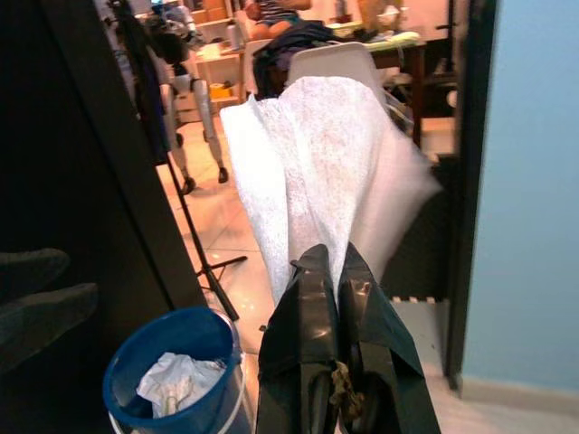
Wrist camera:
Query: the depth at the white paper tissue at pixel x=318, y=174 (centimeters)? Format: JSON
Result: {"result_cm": 11.2}
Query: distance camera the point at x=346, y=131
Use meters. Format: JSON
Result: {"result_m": 0.124}
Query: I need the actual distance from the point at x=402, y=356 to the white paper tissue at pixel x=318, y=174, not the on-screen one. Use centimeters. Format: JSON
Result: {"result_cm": 6.1}
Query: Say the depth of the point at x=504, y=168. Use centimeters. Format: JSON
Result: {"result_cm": 58.1}
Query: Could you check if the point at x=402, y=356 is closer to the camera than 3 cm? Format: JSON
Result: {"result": false}
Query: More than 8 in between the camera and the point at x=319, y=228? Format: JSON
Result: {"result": false}
